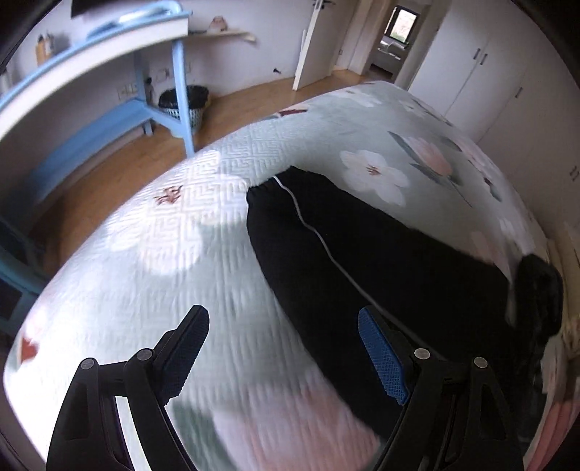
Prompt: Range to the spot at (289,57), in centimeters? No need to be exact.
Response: Around 152cm.

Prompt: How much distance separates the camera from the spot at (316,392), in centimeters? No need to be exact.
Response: Around 18cm.

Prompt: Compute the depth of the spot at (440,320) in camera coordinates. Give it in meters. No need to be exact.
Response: 0.23m or so.

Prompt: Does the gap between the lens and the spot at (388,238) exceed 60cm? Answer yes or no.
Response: no

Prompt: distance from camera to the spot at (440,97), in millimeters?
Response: 1119mm from the camera.

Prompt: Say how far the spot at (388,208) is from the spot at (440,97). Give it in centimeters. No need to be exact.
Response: Around 173cm.

